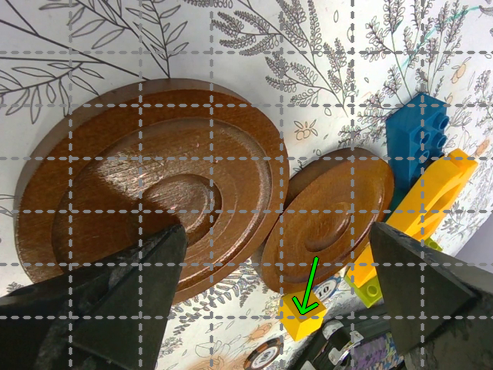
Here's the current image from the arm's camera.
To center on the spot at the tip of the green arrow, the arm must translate right.
